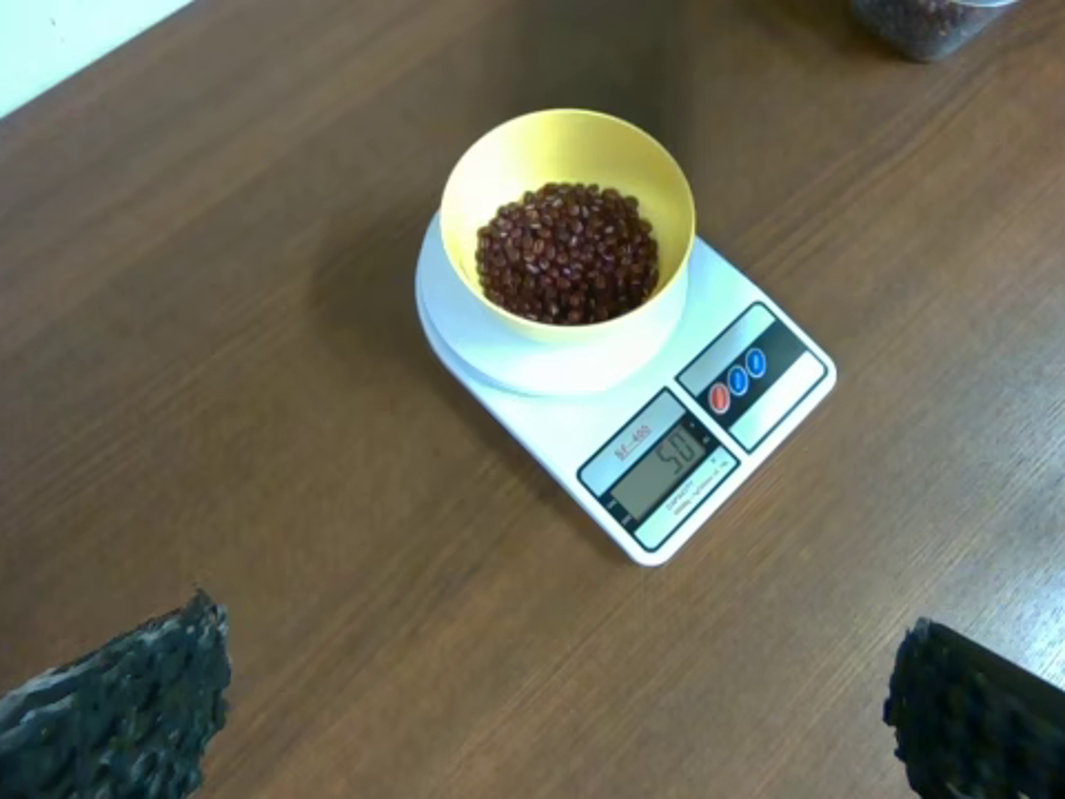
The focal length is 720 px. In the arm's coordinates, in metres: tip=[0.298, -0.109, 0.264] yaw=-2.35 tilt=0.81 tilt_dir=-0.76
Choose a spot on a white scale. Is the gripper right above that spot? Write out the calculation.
White scale: at (651, 418)
Spot straight below the gripper: (577, 665)
Error right in the image: about 0.038 m
Error up in the image: about 0.120 m
Image right, in the arm's axes = (cos(yaw), sin(yaw)) = (cos(-2.35), sin(-2.35)) = (-0.703, -0.711)
Image up, in the arm's axes = (-sin(yaw), cos(yaw)) = (0.711, -0.703)
Move = error right * image right + error up * image up = 0.038 * (-0.703, -0.711) + 0.120 * (0.711, -0.703) = (0.059, -0.111) m
Goal = tip + move = (0.298, -0.109) + (0.059, -0.111) = (0.357, -0.220) m
Length of the move = sqrt(0.059^2 + (-0.111)^2) = 0.126 m
Lined up (within 0.02 m)? 0.126 >= 0.02, so no
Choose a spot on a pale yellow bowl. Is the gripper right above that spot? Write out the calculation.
Pale yellow bowl: at (562, 145)
Spot straight below the gripper: (577, 665)
Error right in the image: about -0.009 m
Error up in the image: about 0.251 m
Image right, in the arm's axes = (cos(yaw), sin(yaw)) = (cos(-2.35), sin(-2.35)) = (-0.703, -0.711)
Image up, in the arm's axes = (-sin(yaw), cos(yaw)) = (0.711, -0.703)
Move = error right * image right + error up * image up = -0.009 * (-0.703, -0.711) + 0.251 * (0.711, -0.703) = (0.185, -0.170) m
Goal = tip + move = (0.298, -0.109) + (0.185, -0.170) = (0.483, -0.279) m
Length of the move = sqrt(0.185^2 + (-0.170)^2) = 0.251 m
Lined up (within 0.02 m)? 0.251 >= 0.02, so no
